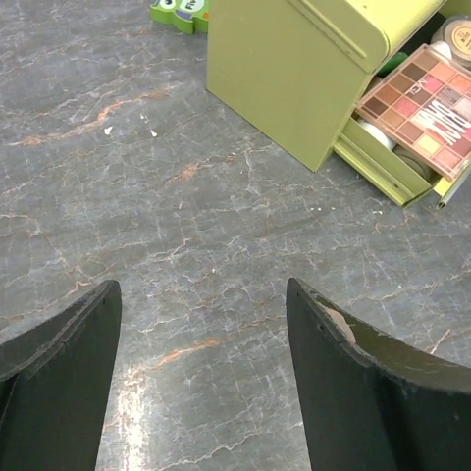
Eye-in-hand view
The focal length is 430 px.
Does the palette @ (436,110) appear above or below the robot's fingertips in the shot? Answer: In the shot, the palette @ (436,110) is above the robot's fingertips.
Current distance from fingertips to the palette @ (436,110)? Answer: I'd put it at 33 cm.
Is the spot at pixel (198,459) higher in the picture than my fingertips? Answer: No.
